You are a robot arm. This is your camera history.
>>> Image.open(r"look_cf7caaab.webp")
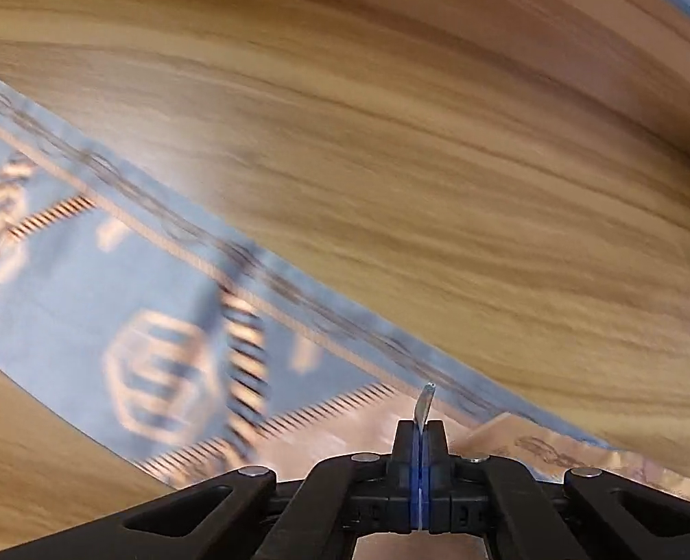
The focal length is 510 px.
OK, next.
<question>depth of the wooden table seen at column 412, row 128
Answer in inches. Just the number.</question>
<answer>12.8</answer>
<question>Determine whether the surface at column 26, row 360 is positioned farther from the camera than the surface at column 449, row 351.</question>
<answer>no</answer>
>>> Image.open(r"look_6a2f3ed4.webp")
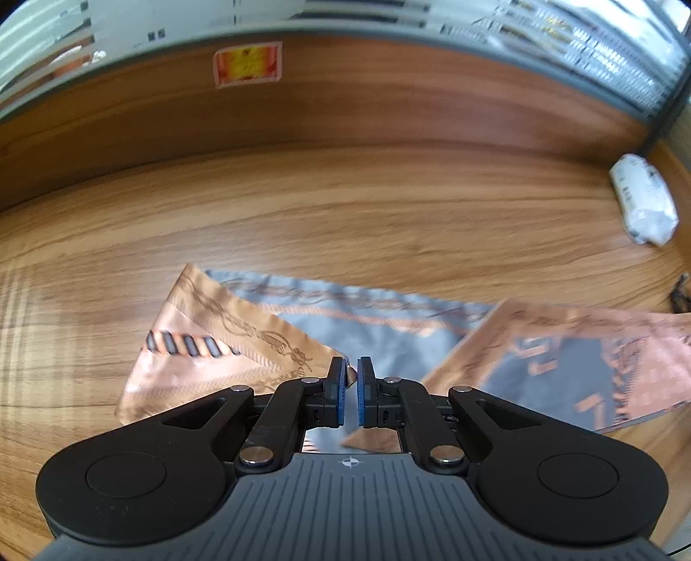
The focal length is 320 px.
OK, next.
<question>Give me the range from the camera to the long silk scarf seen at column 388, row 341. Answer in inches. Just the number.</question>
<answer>9.4</answer>
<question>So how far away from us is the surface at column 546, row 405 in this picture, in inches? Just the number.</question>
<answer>8.8</answer>
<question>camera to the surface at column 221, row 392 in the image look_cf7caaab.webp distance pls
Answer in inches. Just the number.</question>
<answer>9.5</answer>
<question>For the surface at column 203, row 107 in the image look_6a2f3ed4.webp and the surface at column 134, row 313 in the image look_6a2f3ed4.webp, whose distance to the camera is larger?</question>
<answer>surface at column 203, row 107 in the image look_6a2f3ed4.webp</answer>
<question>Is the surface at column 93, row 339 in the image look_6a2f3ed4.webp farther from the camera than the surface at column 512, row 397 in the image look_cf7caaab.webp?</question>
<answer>no</answer>
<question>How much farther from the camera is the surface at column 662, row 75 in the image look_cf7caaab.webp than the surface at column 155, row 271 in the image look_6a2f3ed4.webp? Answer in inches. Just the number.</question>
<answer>4.3</answer>
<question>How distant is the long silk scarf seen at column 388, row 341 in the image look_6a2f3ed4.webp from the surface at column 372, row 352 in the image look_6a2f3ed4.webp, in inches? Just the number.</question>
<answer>0.6</answer>
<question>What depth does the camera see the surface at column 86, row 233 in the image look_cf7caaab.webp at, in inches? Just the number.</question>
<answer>9.6</answer>
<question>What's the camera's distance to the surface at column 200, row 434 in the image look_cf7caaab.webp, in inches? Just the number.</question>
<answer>9.2</answer>
